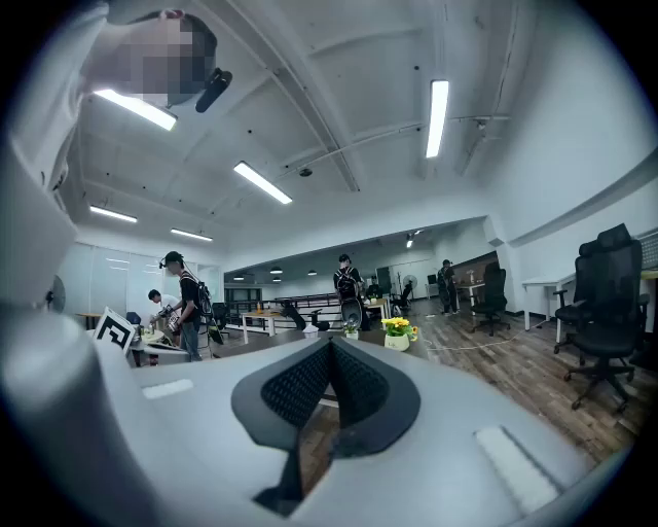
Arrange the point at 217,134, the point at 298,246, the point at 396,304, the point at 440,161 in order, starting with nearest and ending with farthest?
the point at 217,134 < the point at 440,161 < the point at 298,246 < the point at 396,304

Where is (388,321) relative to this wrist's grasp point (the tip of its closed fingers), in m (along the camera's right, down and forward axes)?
(0.312, 0.279, 0.668)

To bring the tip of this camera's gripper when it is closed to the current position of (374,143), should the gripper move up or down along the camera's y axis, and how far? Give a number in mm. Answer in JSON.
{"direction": "up", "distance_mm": 2070}

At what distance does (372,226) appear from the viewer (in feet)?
10.581

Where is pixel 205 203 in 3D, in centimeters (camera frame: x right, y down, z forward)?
(-340.8, -153.5, 333.4)

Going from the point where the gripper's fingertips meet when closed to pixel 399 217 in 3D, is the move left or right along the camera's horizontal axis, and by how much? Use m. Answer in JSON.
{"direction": "right", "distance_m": 1.422}

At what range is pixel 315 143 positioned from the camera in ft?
7.588

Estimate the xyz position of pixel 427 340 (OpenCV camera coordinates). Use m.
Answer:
(1.669, 1.397, 2.268)

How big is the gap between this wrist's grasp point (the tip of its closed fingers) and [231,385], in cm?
6.8

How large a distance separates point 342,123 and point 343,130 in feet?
0.384

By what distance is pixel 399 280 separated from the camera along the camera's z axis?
15.362ft

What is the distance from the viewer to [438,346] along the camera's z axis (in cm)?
192.9

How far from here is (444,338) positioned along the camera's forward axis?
2133mm

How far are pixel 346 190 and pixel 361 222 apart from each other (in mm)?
949

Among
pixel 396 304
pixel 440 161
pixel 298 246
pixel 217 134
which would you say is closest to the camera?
pixel 217 134

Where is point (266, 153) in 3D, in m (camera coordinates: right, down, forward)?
(-1.196, -1.964, 2.397)

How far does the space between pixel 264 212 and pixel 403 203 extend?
3.794 m

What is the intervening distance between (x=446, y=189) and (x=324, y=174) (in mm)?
2634

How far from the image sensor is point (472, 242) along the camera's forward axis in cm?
313.7

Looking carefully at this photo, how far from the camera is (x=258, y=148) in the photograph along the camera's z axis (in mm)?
2254

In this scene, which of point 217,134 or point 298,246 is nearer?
point 217,134

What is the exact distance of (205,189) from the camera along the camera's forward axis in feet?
9.521

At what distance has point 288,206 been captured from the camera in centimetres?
416.0

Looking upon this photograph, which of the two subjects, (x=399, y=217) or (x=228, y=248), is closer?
(x=399, y=217)

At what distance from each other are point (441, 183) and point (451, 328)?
117.53 inches

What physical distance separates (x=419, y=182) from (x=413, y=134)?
3.779 feet

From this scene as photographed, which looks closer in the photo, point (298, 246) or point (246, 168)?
point (246, 168)
